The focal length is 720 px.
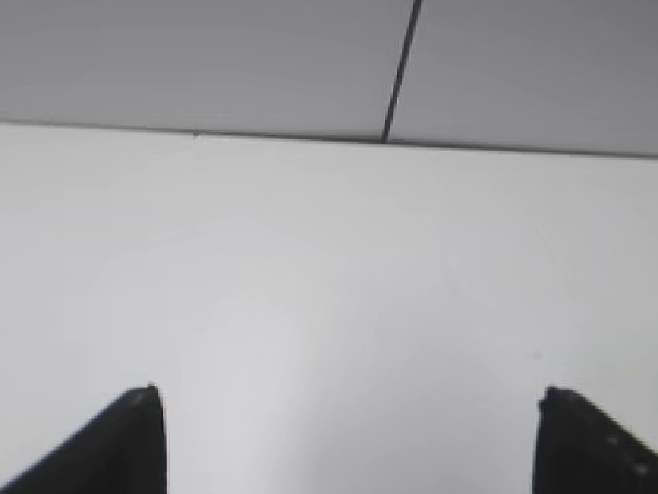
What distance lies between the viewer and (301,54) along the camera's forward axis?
1.283 ft

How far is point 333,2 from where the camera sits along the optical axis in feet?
1.144

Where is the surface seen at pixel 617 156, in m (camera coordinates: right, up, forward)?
(0.194, 0.061, 0.484)

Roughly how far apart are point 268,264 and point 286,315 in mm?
34

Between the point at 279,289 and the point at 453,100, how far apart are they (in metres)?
0.154

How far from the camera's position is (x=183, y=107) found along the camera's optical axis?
17.70 inches

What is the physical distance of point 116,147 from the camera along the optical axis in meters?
0.462

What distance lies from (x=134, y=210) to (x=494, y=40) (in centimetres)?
23.6

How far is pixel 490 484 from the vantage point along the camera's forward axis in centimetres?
41.2

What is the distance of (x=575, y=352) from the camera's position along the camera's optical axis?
43.2 cm

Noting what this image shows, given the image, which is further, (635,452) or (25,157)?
(25,157)

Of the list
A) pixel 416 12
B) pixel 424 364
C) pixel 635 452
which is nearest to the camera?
pixel 635 452

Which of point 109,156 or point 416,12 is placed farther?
point 109,156

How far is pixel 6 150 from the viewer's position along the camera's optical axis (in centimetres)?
46.0

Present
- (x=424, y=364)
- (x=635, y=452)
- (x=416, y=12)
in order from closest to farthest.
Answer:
(x=635, y=452) < (x=416, y=12) < (x=424, y=364)

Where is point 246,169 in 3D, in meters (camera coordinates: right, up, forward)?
(-0.052, 0.050, 0.460)

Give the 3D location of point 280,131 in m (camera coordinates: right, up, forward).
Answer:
(-0.032, 0.076, 0.475)

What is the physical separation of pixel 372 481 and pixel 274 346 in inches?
3.74

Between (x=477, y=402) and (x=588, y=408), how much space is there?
12.81 inches

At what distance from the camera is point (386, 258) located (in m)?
0.444

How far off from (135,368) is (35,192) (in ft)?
0.424

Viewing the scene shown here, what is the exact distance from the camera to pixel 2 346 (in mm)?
424

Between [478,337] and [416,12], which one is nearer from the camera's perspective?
[416,12]
